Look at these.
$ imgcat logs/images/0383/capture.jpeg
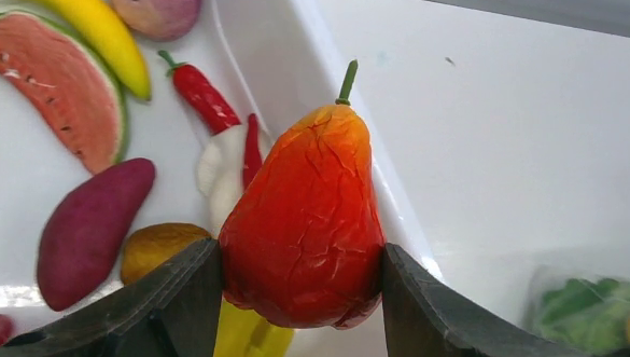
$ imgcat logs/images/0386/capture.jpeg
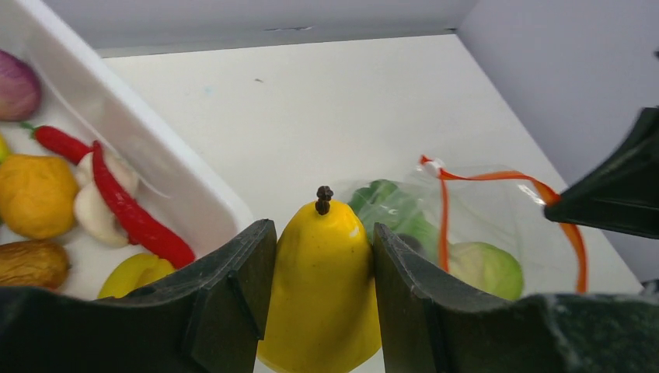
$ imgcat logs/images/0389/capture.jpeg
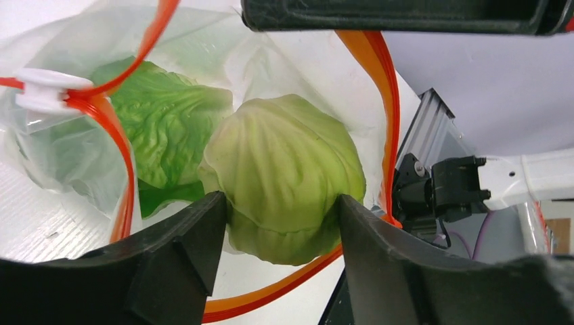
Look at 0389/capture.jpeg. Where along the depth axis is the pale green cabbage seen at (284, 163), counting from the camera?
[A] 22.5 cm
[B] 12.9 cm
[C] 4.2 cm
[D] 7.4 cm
B

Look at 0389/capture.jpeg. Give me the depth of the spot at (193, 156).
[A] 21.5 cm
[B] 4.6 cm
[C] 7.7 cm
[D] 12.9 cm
A

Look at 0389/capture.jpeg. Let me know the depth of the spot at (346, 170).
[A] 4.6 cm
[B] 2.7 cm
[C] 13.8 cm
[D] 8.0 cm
C

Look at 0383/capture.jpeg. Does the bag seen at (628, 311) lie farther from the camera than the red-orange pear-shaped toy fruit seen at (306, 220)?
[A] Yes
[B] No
A

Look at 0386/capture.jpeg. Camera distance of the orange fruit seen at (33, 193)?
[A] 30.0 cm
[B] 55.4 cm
A

